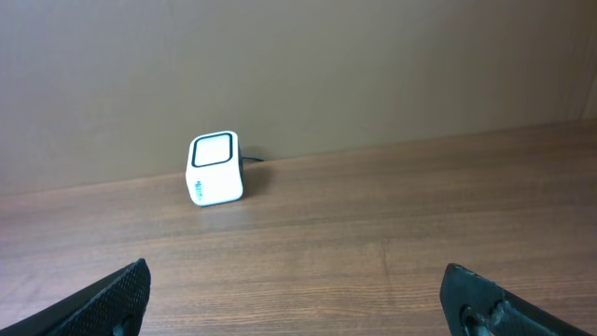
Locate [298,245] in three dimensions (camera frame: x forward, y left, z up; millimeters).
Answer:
(390, -3, -102)

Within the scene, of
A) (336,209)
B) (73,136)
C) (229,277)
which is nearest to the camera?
(229,277)

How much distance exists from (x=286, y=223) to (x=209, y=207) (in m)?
0.15

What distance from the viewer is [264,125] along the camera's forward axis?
2.013ft

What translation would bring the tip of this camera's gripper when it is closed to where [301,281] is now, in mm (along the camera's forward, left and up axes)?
(240, -7, -92)

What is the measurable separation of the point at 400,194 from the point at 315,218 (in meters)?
0.14

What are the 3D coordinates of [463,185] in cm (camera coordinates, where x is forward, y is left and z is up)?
(44.9, -25.0, -2.8)

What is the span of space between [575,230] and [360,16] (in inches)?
16.78

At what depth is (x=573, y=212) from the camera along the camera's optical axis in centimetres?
36.2

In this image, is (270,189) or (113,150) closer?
(270,189)

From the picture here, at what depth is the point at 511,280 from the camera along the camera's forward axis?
292 mm

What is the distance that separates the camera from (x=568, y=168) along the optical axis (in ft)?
1.46

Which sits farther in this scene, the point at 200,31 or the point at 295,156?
the point at 295,156

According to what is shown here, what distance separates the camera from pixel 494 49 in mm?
533

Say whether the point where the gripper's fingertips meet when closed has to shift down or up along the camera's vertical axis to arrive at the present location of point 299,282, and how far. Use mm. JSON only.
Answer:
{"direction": "down", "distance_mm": 93}

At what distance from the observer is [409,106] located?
586 millimetres

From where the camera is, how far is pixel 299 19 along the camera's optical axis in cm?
52.2

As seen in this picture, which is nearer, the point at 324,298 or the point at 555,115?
the point at 324,298

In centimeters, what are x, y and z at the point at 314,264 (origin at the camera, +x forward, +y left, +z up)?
(35.4, -2.2, -11.4)

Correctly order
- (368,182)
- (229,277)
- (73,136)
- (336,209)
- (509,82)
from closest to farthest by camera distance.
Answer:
1. (229,277)
2. (336,209)
3. (368,182)
4. (509,82)
5. (73,136)

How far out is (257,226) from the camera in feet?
1.45

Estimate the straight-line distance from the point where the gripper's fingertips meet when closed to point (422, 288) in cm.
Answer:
25.6

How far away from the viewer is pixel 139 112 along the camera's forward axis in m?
0.61

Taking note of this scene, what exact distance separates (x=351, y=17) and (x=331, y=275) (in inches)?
16.67

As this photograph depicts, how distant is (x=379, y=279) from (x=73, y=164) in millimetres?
695

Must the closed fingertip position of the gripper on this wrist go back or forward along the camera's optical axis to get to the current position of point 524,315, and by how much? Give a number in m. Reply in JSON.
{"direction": "back", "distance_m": 0.032}

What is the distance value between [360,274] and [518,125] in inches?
19.62
